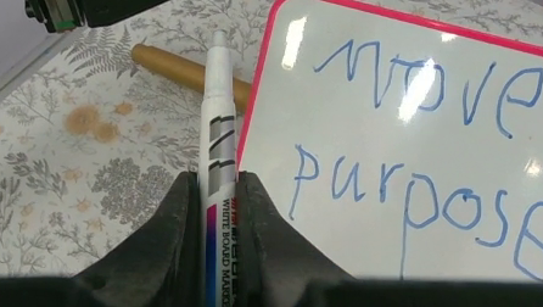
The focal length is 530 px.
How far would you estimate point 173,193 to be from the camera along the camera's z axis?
4.75 inches

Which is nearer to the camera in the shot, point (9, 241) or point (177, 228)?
point (177, 228)

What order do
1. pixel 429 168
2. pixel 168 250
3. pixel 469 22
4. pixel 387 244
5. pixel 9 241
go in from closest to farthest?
1. pixel 168 250
2. pixel 429 168
3. pixel 387 244
4. pixel 9 241
5. pixel 469 22

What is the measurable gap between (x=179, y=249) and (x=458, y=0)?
69.1 centimetres

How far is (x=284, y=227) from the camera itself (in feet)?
0.340

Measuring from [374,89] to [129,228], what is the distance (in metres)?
0.314

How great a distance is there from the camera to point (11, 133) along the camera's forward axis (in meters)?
0.645

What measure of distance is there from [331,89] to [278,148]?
6.7 cm

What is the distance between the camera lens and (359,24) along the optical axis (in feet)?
1.293

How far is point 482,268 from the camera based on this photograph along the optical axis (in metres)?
0.404

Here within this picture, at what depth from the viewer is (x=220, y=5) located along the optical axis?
2.374 feet

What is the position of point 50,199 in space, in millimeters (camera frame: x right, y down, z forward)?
(-258, 54, 595)

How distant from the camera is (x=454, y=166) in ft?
1.288

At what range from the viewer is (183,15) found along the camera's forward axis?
721 mm

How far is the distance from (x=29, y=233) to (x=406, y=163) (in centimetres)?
41.6

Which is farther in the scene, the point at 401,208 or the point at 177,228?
the point at 401,208

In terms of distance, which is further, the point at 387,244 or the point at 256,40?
the point at 256,40

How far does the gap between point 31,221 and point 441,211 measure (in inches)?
17.26

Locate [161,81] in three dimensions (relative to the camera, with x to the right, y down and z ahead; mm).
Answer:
(-143, -94, 668)

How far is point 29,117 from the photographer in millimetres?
655

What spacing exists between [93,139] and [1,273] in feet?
0.597

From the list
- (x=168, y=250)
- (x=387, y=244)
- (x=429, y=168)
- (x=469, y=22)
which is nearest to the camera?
(x=168, y=250)

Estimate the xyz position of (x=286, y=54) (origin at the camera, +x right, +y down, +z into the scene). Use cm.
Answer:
(1.1, -7.9, 41.9)
